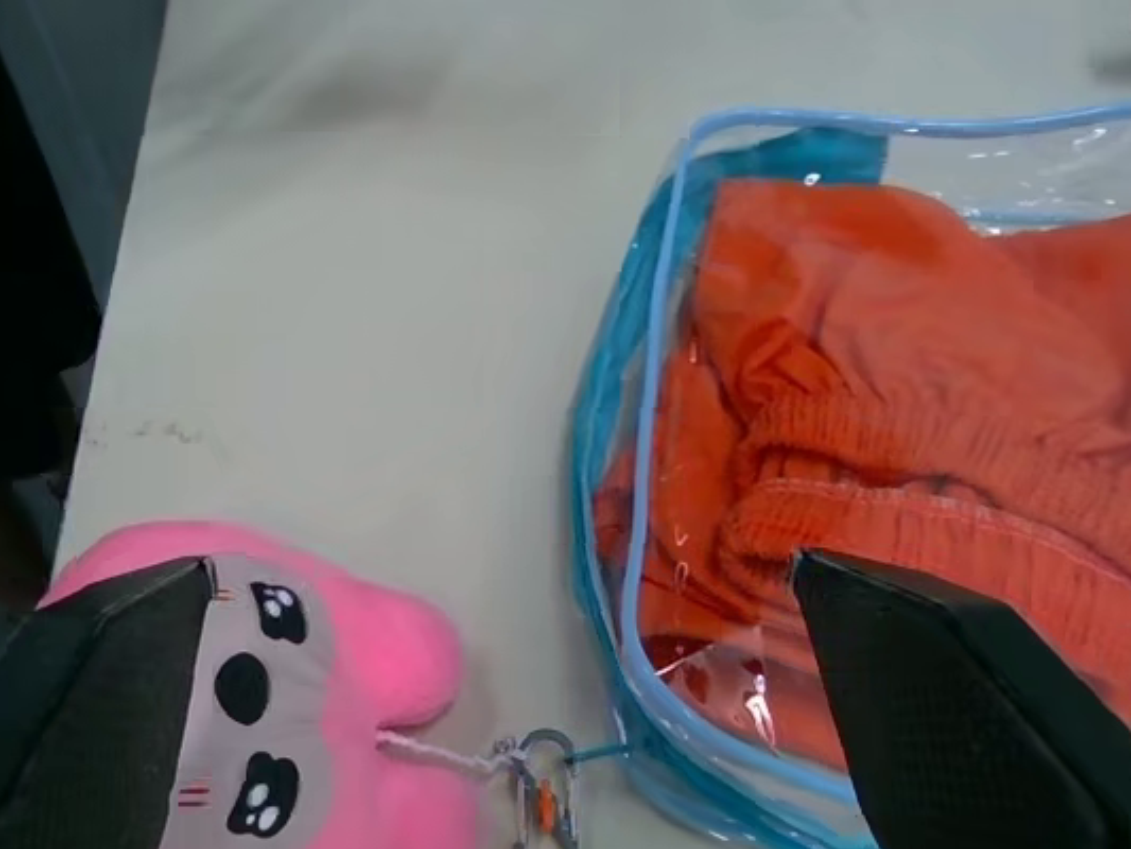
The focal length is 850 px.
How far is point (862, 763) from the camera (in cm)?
8.6
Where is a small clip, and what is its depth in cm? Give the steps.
Pixel: (548, 811)
Endpoints: (516, 810), (576, 810)
Span in the image = 576 - 516 = 60 px
True span ≈ 1.3 cm
Distance = focal length × true span / span in the image = 850 × 1.3 / 60 = 18.4 cm
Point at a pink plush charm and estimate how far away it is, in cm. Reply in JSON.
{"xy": [298, 826], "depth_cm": 14.7}
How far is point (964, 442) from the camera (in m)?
0.200
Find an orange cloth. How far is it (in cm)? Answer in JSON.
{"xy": [900, 387], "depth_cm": 21.4}
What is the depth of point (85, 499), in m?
0.261
